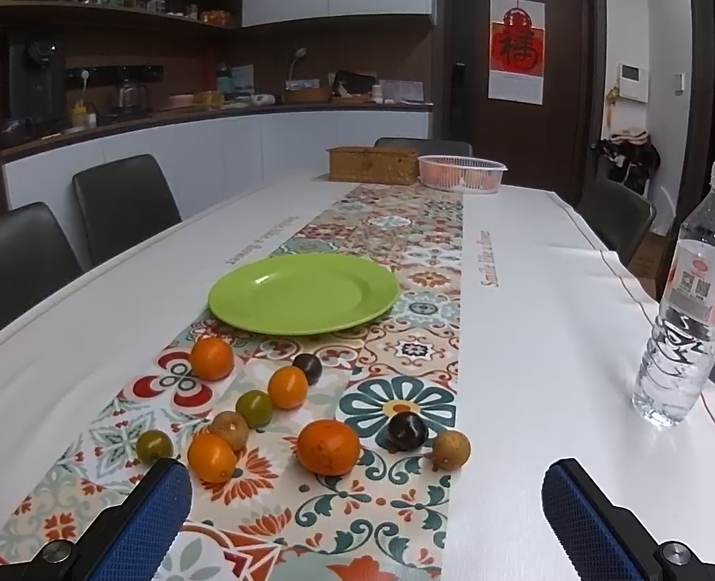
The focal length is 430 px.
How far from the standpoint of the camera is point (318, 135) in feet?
6.932

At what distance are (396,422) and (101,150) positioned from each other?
1.280 meters

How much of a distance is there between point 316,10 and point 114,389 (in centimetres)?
212.9

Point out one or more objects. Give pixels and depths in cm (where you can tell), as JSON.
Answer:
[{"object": "empty green plate", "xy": [303, 293], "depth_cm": 50.1}, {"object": "water bottle", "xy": [691, 300]}]

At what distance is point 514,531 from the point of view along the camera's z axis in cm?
21.2

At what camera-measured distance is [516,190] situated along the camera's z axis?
119.8 cm

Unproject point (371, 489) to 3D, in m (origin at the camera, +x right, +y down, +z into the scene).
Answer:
(0.008, 0.124, 0.247)

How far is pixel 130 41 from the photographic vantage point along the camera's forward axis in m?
1.540

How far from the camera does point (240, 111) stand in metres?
1.939

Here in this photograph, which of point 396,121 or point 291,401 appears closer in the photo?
point 291,401

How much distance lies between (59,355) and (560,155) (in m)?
2.582

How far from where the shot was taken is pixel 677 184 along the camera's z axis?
5.093 feet

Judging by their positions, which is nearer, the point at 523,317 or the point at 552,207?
the point at 523,317

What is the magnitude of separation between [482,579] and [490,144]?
2.508 m

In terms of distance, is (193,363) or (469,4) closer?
(193,363)

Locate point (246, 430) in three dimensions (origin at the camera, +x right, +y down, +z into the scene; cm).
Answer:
(-7.7, 9.5, 27.7)

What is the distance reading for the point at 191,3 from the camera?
1.838 m

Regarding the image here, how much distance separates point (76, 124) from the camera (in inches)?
51.17
